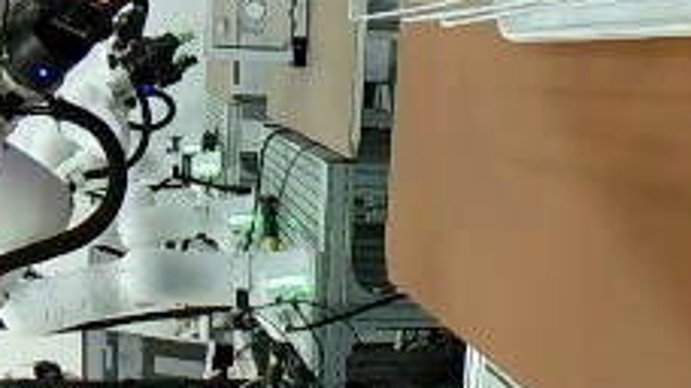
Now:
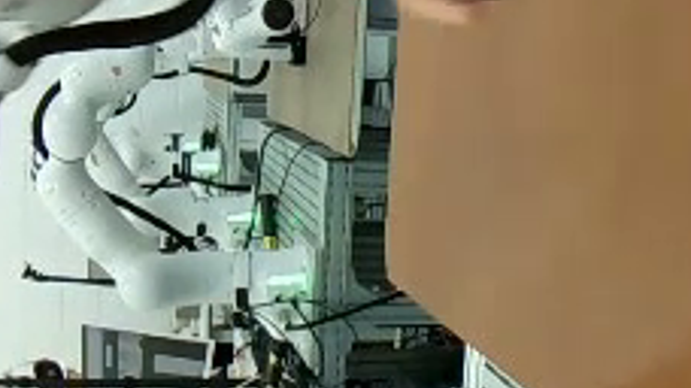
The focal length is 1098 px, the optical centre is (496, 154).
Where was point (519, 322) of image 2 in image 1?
[521, 326]
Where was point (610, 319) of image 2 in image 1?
[612, 321]
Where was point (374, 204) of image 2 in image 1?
[374, 206]
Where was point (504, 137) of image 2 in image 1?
[506, 140]
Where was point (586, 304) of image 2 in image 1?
[588, 306]
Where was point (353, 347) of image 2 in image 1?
[353, 348]
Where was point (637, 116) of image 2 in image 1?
[639, 119]
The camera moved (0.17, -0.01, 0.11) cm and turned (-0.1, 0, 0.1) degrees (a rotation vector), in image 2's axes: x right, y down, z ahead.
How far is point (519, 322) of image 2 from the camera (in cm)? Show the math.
Same point in image 1: (521, 326)
Lens distortion: small
Corrected for the turn = (521, 326) rotated by (0.1, 0, -0.1) degrees = (521, 324)
Parallax in x = 521 - 519 = 2 px, too small to triangulate
Depth: about 89.8 cm
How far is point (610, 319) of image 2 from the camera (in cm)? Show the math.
Same point in image 1: (612, 321)
Lens distortion: small
Corrected for the turn = (612, 321) rotated by (0.1, 0, -0.1) degrees = (612, 319)
Parallax in x = 612 - 610 = 2 px, too small to triangulate
Depth: about 74.8 cm
